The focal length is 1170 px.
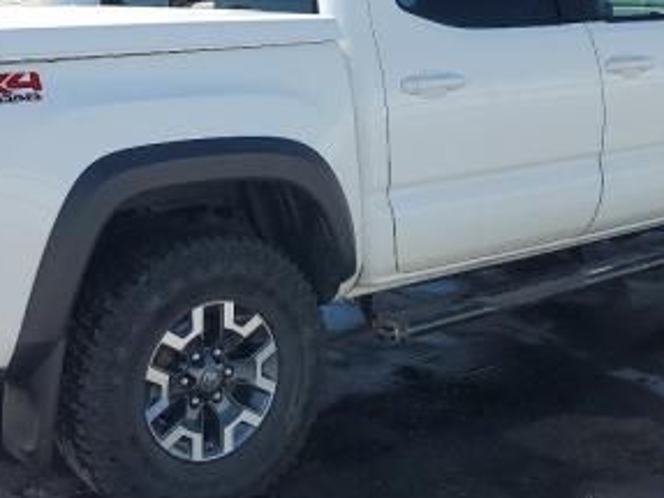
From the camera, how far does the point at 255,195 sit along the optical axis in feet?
12.5

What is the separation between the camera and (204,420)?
365 cm

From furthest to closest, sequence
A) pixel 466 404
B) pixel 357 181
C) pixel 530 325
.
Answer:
pixel 530 325, pixel 466 404, pixel 357 181

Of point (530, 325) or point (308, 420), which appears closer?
point (308, 420)

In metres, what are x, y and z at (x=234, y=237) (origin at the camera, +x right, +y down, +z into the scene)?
(-0.30, -0.04, 3.60)

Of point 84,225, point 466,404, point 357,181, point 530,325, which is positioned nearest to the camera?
point 84,225

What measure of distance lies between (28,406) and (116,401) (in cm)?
25

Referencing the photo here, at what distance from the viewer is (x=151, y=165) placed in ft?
10.7

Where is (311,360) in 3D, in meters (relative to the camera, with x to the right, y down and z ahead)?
(-0.07, 0.36, 3.81)

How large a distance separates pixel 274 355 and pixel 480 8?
145cm

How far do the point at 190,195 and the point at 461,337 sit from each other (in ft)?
6.97

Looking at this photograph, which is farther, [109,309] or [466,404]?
[466,404]

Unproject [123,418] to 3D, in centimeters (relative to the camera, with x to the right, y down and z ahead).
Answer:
(-61, 49, 341)

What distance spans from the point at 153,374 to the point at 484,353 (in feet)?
6.70

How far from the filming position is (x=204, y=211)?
375 cm

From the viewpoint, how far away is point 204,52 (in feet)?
11.1

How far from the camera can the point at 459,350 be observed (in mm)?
5210

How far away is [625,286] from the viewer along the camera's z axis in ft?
20.1

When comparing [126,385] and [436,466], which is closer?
[126,385]

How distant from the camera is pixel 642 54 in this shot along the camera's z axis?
4554mm

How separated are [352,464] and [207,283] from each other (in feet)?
3.23

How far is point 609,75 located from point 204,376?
1.96 metres

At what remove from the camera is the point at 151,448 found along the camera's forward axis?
11.4ft
